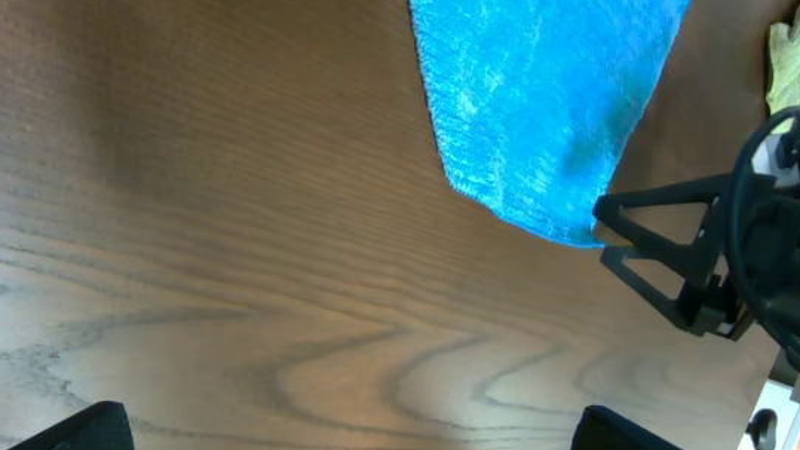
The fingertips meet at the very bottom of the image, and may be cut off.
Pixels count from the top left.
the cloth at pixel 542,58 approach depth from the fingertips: 28.1cm
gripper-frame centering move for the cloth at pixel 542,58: 13.3cm right, 5.1cm up
